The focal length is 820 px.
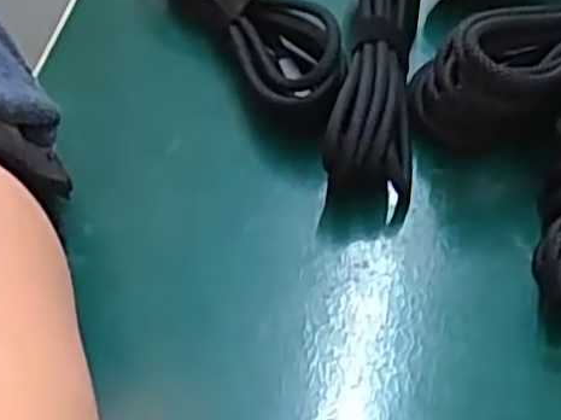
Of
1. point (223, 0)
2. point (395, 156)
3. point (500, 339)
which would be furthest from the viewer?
point (223, 0)

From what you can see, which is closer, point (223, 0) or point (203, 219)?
point (203, 219)

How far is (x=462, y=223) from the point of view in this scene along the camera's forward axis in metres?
0.26

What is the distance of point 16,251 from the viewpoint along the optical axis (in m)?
0.19

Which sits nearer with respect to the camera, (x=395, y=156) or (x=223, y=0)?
(x=395, y=156)

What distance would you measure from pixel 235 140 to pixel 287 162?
20 mm

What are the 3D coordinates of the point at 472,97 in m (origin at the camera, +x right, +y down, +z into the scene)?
(0.059, -0.034, 0.254)

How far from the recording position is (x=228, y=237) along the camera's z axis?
10.39 inches

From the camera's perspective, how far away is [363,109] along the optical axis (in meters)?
0.25

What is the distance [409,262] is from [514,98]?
5.8 cm

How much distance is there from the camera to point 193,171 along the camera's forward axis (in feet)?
0.91

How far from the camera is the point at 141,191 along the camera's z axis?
0.902ft

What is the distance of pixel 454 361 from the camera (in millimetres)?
227

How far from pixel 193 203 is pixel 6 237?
85mm

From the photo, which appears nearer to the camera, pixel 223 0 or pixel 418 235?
pixel 418 235

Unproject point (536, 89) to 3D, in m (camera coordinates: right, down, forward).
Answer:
(0.076, -0.035, 0.246)

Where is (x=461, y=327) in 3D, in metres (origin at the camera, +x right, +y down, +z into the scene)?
(0.053, 0.034, 0.235)

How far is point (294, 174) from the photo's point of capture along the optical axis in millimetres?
272

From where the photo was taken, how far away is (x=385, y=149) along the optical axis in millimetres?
252

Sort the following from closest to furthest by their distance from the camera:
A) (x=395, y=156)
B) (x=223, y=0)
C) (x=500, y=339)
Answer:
1. (x=500, y=339)
2. (x=395, y=156)
3. (x=223, y=0)

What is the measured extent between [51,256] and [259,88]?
0.11m

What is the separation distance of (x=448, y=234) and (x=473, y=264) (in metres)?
0.01

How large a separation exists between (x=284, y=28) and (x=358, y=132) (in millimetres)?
64
